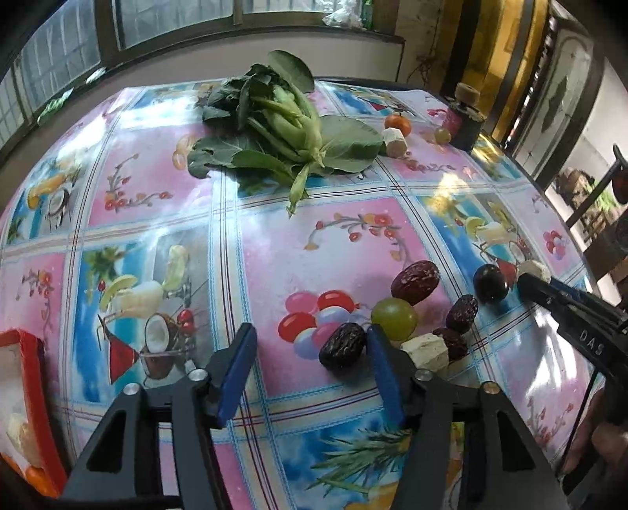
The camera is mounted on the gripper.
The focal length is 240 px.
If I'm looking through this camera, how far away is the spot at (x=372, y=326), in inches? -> 4 inches from the camera.
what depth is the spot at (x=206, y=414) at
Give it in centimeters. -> About 6 centimeters.
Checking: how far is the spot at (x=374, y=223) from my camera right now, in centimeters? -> The depth is 16 centimeters.
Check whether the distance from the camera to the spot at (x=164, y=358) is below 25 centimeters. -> Yes
